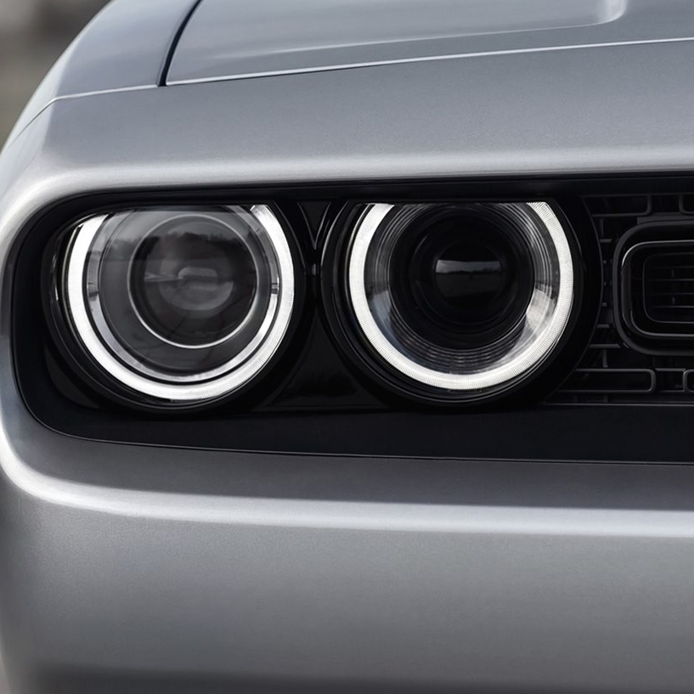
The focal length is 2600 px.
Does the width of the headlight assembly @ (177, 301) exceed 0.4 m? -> no
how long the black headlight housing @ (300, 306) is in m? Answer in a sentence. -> It's 0.42 m long.
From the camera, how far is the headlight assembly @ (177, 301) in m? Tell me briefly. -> 1.89 m or so.
